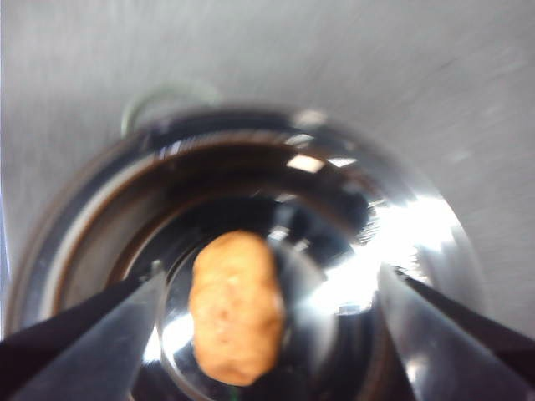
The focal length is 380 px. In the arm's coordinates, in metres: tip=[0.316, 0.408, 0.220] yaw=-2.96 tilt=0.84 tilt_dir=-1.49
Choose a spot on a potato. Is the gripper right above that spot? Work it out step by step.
Potato: pixel (236, 307)
Going straight down, the gripper lands at: (253, 317)
Offset right in the picture ≈ -0.010 m
Offset up in the picture ≈ 0.005 m
Picture right, in the arm's axes = (cos(yaw), sin(yaw)) = (cos(-2.96), sin(-2.96)) = (-0.984, -0.181)
Picture up, in the arm's axes = (-sin(yaw), cos(yaw)) = (0.181, -0.984)
Move = offset right × picture right + offset up × picture up = -0.010 × (-0.984, -0.181) + 0.005 × (0.181, -0.984) = (0.011, -0.003) m
Goal = tip + move = (0.316, 0.408) + (0.011, -0.003) = (0.327, 0.405) m
Length of the move = √(0.011² + (-0.003)²) = 0.011 m
Lined up (within 0.02 m)? 0.011 < 0.02, so yes
